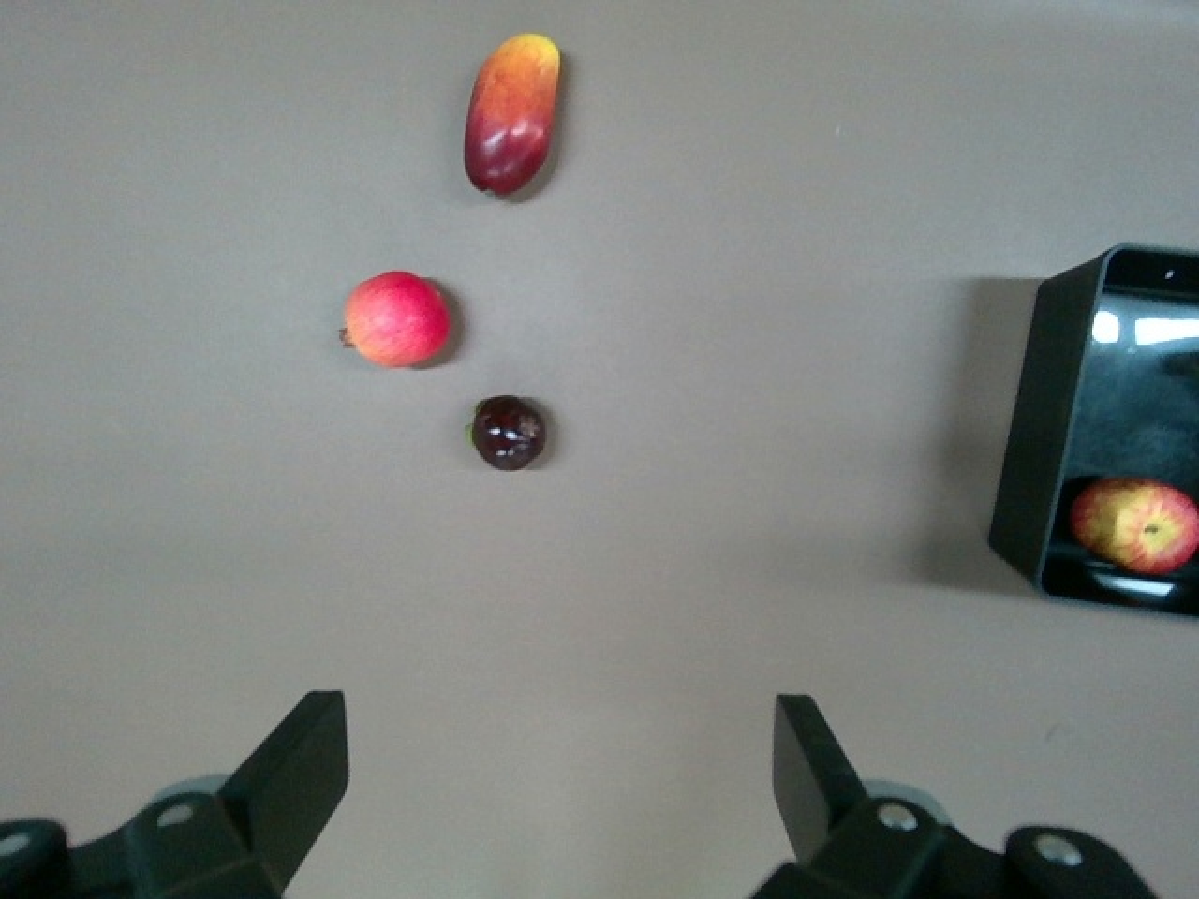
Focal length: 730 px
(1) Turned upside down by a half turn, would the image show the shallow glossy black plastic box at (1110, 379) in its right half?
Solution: no
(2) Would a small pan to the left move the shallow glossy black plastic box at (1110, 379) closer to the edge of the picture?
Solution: yes
